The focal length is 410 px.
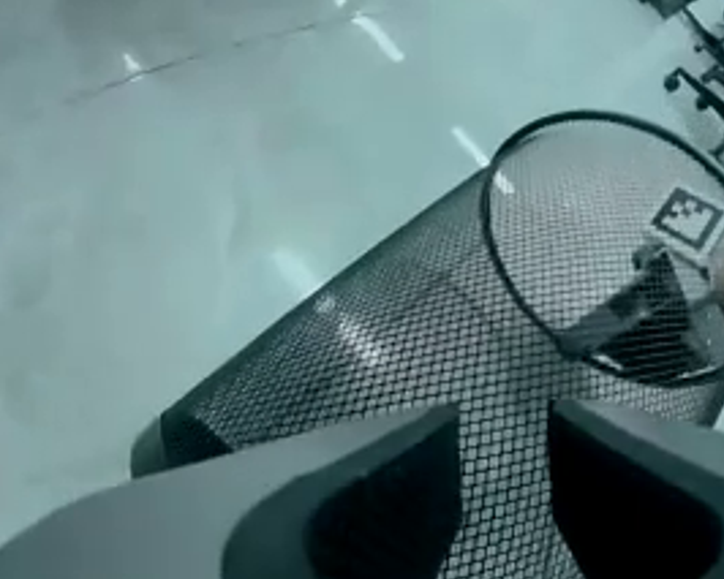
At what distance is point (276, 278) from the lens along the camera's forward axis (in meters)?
0.324

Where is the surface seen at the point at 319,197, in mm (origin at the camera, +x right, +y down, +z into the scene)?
(-39, -80, 364)

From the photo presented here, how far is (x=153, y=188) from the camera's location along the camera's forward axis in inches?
12.09

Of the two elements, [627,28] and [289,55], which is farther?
[627,28]

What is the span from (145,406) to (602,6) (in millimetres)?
1741

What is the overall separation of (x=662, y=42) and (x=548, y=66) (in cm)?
165.6

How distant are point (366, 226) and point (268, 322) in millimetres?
123

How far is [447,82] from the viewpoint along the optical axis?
19.64 inches

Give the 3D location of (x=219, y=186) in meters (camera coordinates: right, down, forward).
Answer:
(-0.115, -0.078, 0.329)

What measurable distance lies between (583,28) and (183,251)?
1155 mm

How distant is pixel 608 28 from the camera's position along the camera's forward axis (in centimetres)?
102.4

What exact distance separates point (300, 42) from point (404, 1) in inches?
9.19

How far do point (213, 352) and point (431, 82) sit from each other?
1.336 feet

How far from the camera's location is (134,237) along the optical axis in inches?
11.46

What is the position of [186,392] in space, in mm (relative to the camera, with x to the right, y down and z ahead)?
(-114, 67, 275)

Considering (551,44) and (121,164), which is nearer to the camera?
(121,164)

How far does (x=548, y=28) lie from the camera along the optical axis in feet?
2.451

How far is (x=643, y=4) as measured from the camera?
1.685 m

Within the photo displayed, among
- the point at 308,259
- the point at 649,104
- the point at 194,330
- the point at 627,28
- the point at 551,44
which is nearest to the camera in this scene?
the point at 194,330

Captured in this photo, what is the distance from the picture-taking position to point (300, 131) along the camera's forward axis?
378 mm

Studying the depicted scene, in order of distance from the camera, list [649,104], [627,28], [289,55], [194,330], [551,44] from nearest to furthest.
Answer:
[194,330] < [289,55] < [551,44] < [649,104] < [627,28]

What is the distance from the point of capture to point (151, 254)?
29.3cm

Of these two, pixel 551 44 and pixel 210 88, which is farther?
pixel 551 44
